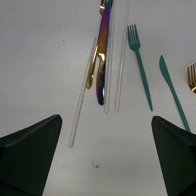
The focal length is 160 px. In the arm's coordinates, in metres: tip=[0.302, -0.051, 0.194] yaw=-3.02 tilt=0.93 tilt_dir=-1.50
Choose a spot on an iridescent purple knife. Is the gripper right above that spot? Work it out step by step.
Iridescent purple knife: at (102, 61)
Where the gripper would land: (103, 113)
Error right in the image ~ -0.004 m
Error up in the image ~ 0.104 m
Image right, in the arm's axes = (cos(yaw), sin(yaw)) = (cos(-3.02), sin(-3.02)) = (-0.993, -0.121)
Image up, in the arm's axes = (-sin(yaw), cos(yaw)) = (0.121, -0.993)
Move = error right * image right + error up * image up = -0.004 * (-0.993, -0.121) + 0.104 * (0.121, -0.993) = (0.017, -0.103) m
New position = tip + move = (0.302, -0.051) + (0.017, -0.103) = (0.319, -0.154) m
Length of the move = sqrt(0.017**2 + (-0.103)**2) = 0.104 m
Lined up (within 0.02 m)? 0.104 >= 0.02, so no
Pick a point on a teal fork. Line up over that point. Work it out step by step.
Teal fork: at (142, 70)
Where the gripper would land: (103, 113)
Error right in the image ~ 0.077 m
Error up in the image ~ 0.087 m
Image right, in the arm's axes = (cos(yaw), sin(yaw)) = (cos(-3.02), sin(-3.02)) = (-0.993, -0.121)
Image up, in the arm's axes = (-sin(yaw), cos(yaw)) = (0.121, -0.993)
Move = error right * image right + error up * image up = 0.077 * (-0.993, -0.121) + 0.087 * (0.121, -0.993) = (-0.066, -0.096) m
New position = tip + move = (0.302, -0.051) + (-0.066, -0.096) = (0.236, -0.147) m
Length of the move = sqrt((-0.066)**2 + (-0.096)**2) = 0.116 m
Lined up to begin with (within 0.02 m)? 0.116 >= 0.02, so no
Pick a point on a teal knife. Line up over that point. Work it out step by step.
Teal knife: at (172, 90)
Where the gripper would land: (103, 113)
Error right in the image ~ 0.140 m
Error up in the image ~ 0.048 m
Image right, in the arm's axes = (cos(yaw), sin(yaw)) = (cos(-3.02), sin(-3.02)) = (-0.993, -0.121)
Image up, in the arm's axes = (-sin(yaw), cos(yaw)) = (0.121, -0.993)
Move = error right * image right + error up * image up = 0.140 * (-0.993, -0.121) + 0.048 * (0.121, -0.993) = (-0.133, -0.065) m
New position = tip + move = (0.302, -0.051) + (-0.133, -0.065) = (0.169, -0.116) m
Length of the move = sqrt((-0.133)**2 + (-0.065)**2) = 0.148 m
Lined up to begin with (within 0.02 m)? 0.148 >= 0.02, so no
